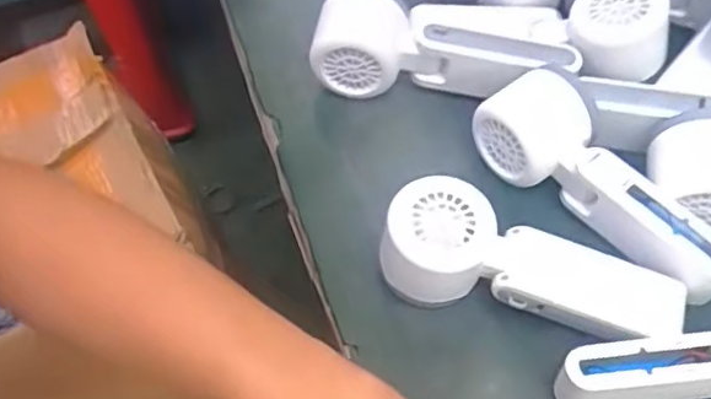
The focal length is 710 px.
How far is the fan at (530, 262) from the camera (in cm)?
38.1
